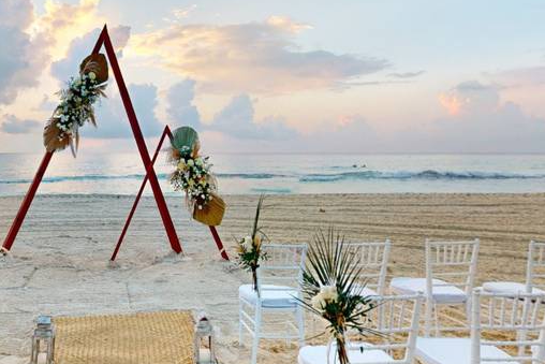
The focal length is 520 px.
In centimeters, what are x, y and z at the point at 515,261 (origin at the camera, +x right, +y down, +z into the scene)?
(437, 142, 1007)

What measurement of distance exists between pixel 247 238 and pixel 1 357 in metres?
2.63

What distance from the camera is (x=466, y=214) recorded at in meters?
16.9

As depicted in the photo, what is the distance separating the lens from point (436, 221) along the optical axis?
15167 mm

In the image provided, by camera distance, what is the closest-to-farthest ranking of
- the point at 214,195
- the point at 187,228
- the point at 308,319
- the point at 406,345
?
the point at 406,345 < the point at 308,319 < the point at 214,195 < the point at 187,228

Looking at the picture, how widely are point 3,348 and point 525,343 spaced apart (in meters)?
4.66

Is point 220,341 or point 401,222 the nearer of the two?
point 220,341

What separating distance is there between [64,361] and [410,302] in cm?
345

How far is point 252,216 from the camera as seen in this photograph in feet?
54.8

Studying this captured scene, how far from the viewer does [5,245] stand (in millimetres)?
8016

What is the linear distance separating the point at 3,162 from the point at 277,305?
5443cm

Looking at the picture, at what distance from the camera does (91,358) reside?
4839mm

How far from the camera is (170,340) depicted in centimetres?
539

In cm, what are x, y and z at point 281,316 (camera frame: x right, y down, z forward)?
(9, 165, 661)

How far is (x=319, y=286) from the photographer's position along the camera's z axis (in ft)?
10.2

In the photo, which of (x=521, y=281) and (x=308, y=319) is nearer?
(x=308, y=319)

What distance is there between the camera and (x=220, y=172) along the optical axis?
43462 millimetres

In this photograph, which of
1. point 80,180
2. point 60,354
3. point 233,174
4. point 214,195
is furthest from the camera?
point 233,174

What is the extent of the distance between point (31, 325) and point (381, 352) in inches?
162

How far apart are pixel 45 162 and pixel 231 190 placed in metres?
23.9

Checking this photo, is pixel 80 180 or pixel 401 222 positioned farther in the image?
pixel 80 180

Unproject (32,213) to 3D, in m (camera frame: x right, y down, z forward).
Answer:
(-7.59, 1.00, 15.87)

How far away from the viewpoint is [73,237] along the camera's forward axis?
11507 millimetres
